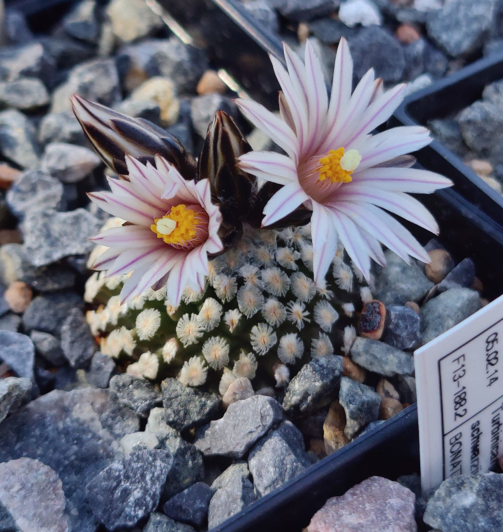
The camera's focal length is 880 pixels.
How wide is the white flower seen at [342, 161] where the fingers would close on it?
To grasp the white flower seen at [342, 161], the gripper must open about 3 cm.
What depth would a depth sensor at the camera report for the dark gray stone seen at [239, 427]?
Measured from the camera, the dark gray stone seen at [239, 427] is 12 cm away.
